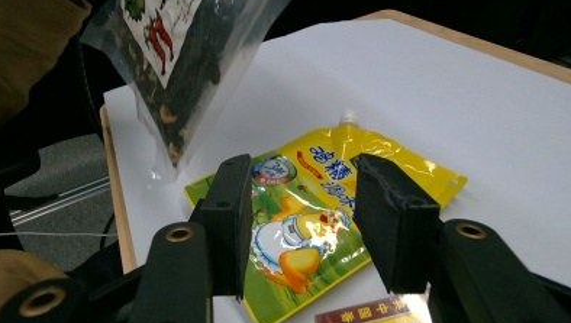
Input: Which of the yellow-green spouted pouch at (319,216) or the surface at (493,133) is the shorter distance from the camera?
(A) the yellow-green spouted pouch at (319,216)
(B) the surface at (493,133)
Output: (A) the yellow-green spouted pouch at (319,216)
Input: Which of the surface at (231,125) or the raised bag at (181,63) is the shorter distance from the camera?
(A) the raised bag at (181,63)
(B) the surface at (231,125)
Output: (A) the raised bag at (181,63)
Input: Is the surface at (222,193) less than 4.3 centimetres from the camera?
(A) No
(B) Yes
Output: (A) No
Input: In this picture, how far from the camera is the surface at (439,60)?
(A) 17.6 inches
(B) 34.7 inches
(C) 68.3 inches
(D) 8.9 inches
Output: (A) 17.6 inches
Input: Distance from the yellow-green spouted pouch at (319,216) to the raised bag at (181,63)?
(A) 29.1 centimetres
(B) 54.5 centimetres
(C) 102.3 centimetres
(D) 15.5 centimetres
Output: (D) 15.5 centimetres
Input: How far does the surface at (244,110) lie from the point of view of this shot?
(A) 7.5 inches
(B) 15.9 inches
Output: (B) 15.9 inches
